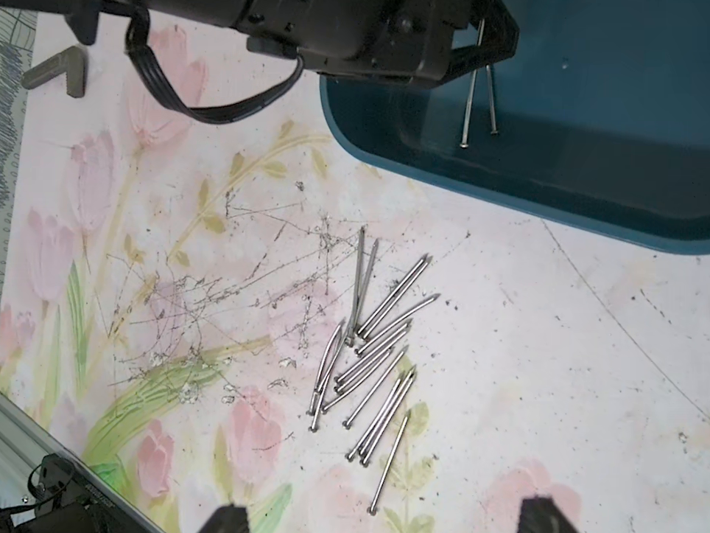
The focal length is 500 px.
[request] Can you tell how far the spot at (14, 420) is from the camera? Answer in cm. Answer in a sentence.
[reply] The depth is 62 cm.
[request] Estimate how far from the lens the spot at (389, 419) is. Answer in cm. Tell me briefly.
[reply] About 34 cm.
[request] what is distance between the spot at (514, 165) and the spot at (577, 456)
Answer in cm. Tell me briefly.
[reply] approx 16 cm
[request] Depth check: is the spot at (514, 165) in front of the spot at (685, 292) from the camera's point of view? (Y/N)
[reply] N.
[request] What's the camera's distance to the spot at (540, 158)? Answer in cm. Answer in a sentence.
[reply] Its depth is about 28 cm.
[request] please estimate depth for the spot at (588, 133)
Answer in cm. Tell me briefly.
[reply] 27 cm from the camera.
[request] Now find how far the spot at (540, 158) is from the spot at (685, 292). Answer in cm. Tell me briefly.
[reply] Somewhere around 10 cm.
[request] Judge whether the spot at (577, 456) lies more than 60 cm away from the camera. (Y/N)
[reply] N.
